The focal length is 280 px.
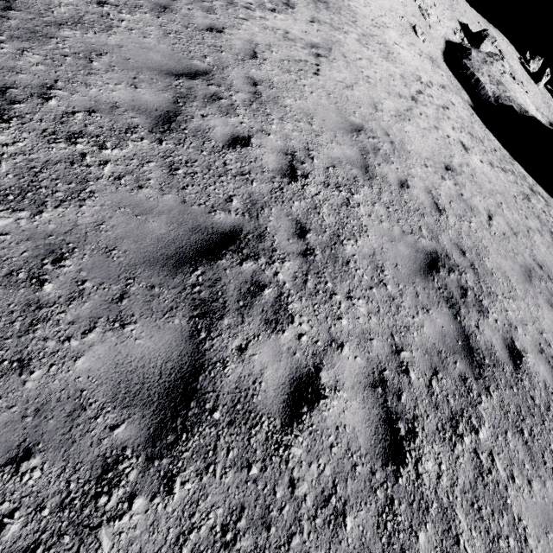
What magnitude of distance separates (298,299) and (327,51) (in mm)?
9827

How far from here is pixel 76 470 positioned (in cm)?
183

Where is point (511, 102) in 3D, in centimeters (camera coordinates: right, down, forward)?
(2259, -1671, 2653)

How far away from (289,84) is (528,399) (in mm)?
7856

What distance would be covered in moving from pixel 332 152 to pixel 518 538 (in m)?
6.25

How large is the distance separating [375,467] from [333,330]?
1.37 m

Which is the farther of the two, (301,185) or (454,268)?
(454,268)

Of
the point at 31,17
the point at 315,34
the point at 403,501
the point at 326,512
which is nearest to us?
the point at 326,512

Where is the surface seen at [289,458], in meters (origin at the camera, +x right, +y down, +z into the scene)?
(0.11, 1.55, 2.35)

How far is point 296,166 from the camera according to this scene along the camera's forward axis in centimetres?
503

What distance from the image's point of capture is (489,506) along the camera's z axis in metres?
2.82

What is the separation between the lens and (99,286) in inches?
102

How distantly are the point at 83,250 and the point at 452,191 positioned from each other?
9.08 metres

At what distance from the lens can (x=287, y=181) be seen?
468cm

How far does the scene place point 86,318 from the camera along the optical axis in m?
2.38

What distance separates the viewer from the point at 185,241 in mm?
3232

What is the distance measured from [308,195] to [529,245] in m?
8.44

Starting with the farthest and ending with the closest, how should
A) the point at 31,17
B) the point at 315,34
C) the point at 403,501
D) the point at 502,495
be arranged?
the point at 315,34, the point at 31,17, the point at 502,495, the point at 403,501

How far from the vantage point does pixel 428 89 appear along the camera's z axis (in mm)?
15516

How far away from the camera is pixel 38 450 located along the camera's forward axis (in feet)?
5.95

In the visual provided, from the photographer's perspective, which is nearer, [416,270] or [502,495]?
[502,495]

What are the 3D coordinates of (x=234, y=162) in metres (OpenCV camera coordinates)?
(-0.67, -1.83, 4.42)

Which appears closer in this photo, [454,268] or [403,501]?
[403,501]
